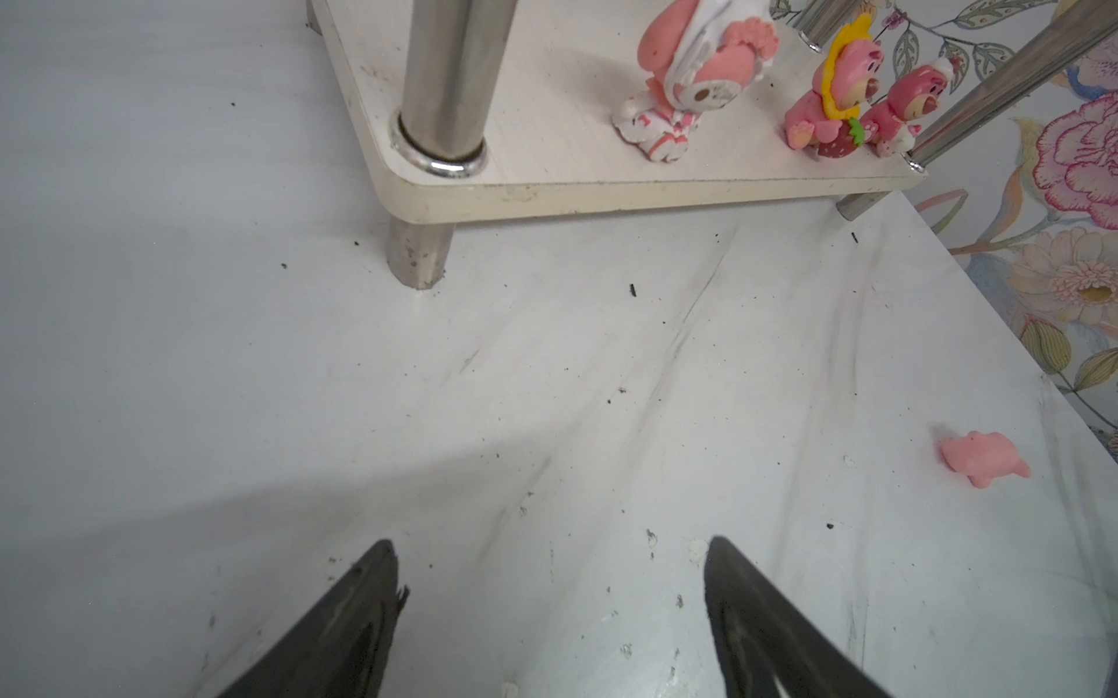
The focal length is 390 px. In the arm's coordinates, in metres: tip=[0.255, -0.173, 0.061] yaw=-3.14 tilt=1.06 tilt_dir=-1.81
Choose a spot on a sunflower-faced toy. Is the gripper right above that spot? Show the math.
Sunflower-faced toy: at (837, 91)
Spot straight below the gripper: (488, 574)
Error right in the picture: about 0.165 m
Error up in the picture: about 0.231 m
Picture right, in the arm's axes = (cos(yaw), sin(yaw)) = (cos(-3.14), sin(-3.14)) = (-1.000, -0.002)
Picture up, in the arm's axes = (-sin(yaw), cos(yaw)) = (0.002, -1.000)
Move = error right * picture right + error up * picture up = 0.165 * (-1.000, -0.002) + 0.231 * (0.002, -1.000) = (-0.165, -0.231) m
Goal = tip + move = (0.255, -0.173) + (-0.165, -0.231) = (0.090, -0.404) m
Distance to move = sqrt((-0.165)^2 + (-0.231)^2) = 0.284 m
Lined up (within 0.02 m)? 0.284 >= 0.02, so no
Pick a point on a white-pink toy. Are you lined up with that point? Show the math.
White-pink toy: at (696, 79)
Spot straight below the gripper: (488, 574)
Error right in the picture: about 0.037 m
Error up in the picture: about 0.142 m
Picture right, in the arm's axes = (cos(yaw), sin(yaw)) = (cos(-3.14), sin(-3.14)) = (-1.000, -0.002)
Picture up, in the arm's axes = (-sin(yaw), cos(yaw)) = (0.002, -1.000)
Move = error right * picture right + error up * picture up = 0.037 * (-1.000, -0.002) + 0.142 * (0.002, -1.000) = (-0.037, -0.142) m
Goal = tip + move = (0.255, -0.173) + (-0.037, -0.142) = (0.218, -0.315) m
Distance to move = sqrt((-0.037)^2 + (-0.142)^2) = 0.147 m
Lined up (within 0.02 m)? 0.147 >= 0.02, so no
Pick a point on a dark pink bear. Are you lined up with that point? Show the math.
Dark pink bear: at (907, 102)
Spot straight below the gripper: (488, 574)
Error right in the picture: about 0.278 m
Error up in the picture: about 0.294 m
Picture right, in the arm's axes = (cos(yaw), sin(yaw)) = (cos(-3.14), sin(-3.14)) = (-1.000, -0.002)
Picture up, in the arm's axes = (-sin(yaw), cos(yaw)) = (0.002, -1.000)
Move = error right * picture right + error up * picture up = 0.278 * (-1.000, -0.002) + 0.294 * (0.002, -1.000) = (-0.277, -0.295) m
Goal = tip + move = (0.255, -0.173) + (-0.277, -0.295) = (-0.022, -0.468) m
Distance to move = sqrt((-0.277)^2 + (-0.295)^2) = 0.405 m
Lined up (within 0.02 m)? 0.405 >= 0.02, so no
